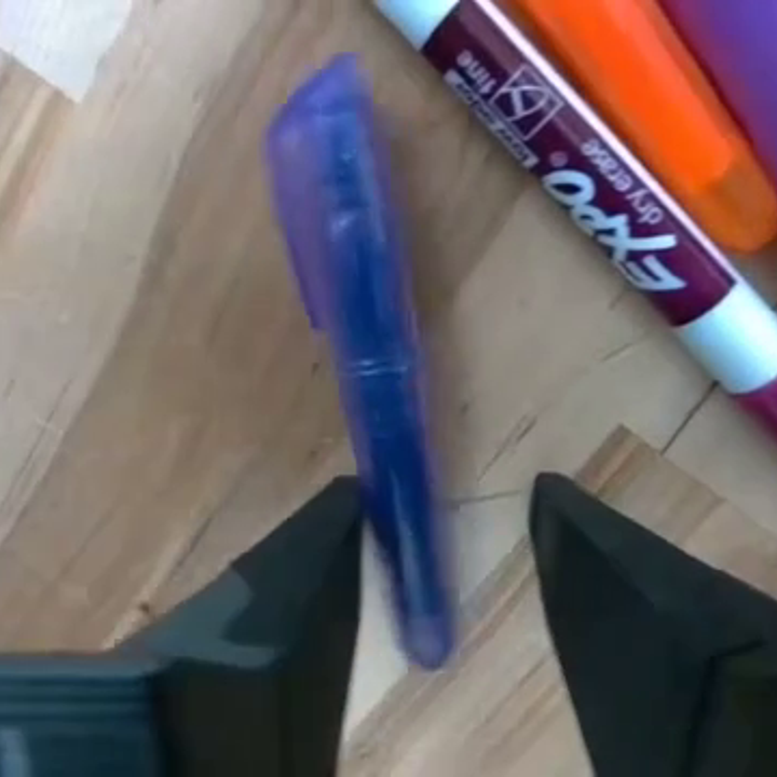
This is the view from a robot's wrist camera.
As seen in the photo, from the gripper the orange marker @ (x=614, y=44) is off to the right.
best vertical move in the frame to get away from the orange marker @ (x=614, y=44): down
